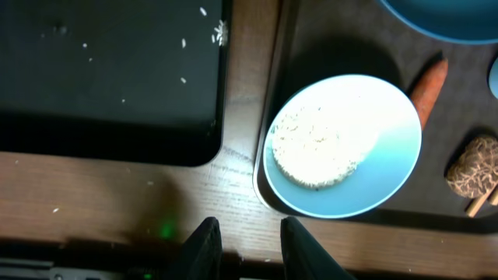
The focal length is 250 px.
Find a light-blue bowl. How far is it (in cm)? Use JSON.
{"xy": [348, 198], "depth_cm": 22.5}
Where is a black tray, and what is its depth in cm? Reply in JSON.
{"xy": [341, 37], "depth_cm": 20.5}
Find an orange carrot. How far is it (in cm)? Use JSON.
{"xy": [424, 94], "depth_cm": 20.6}
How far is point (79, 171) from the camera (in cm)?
24.7
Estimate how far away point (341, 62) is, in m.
0.212
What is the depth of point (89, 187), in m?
0.254
